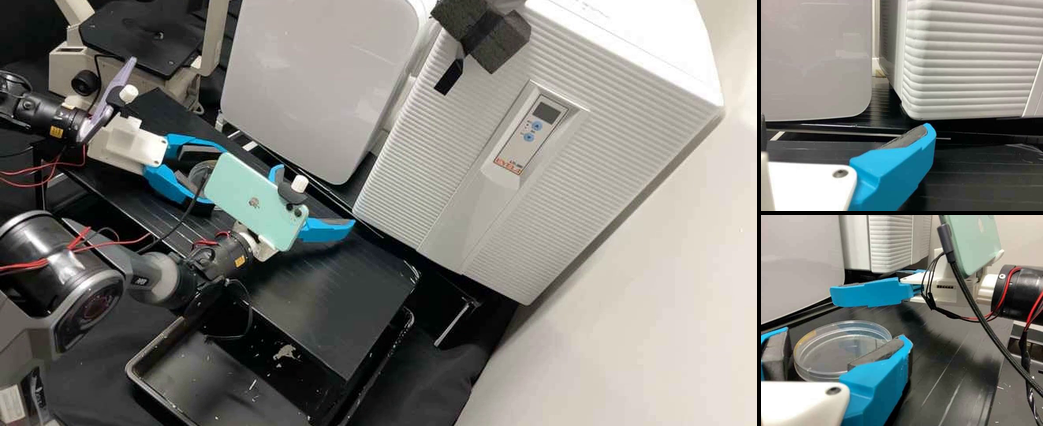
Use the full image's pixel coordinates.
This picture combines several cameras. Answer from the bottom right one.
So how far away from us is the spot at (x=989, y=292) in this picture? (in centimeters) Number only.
19.9

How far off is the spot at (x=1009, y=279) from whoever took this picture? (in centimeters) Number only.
18.9

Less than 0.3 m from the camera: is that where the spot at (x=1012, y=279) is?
Yes

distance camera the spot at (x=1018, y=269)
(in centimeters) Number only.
19.1

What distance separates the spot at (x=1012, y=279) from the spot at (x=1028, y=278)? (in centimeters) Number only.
1.3

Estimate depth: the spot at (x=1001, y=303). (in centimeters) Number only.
19.3

